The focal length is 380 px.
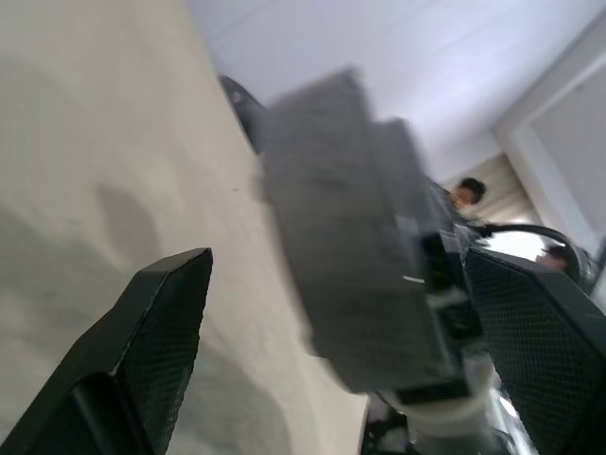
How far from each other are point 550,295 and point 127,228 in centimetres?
22.4

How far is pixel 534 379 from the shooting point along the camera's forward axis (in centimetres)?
7.2

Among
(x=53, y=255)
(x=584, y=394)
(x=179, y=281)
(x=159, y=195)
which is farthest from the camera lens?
(x=159, y=195)

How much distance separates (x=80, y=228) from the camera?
0.195 m

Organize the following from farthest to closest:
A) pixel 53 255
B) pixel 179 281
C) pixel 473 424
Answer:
pixel 473 424, pixel 53 255, pixel 179 281

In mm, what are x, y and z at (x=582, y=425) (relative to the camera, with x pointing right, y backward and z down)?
(48, -63, 33)

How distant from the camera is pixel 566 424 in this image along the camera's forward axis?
0.212 ft

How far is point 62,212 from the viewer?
0.189m

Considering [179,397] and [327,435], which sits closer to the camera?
[179,397]

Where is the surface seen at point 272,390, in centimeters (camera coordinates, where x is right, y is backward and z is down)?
(-2.4, -30.2, 12.8)

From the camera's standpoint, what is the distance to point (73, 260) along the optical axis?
7.14 inches

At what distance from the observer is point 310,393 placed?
0.368m

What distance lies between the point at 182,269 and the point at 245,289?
268mm

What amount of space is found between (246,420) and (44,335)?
0.484 feet

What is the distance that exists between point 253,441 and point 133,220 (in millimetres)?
165

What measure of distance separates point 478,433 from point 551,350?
18.2 centimetres

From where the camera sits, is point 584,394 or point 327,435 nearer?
point 584,394

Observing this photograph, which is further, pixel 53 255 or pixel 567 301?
pixel 53 255

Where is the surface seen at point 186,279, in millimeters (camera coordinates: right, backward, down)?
(-27, -86, 11)

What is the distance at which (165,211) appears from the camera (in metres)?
0.280

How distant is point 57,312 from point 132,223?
8.7 cm

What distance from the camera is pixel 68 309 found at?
16.6 centimetres

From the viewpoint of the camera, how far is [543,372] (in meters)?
0.070
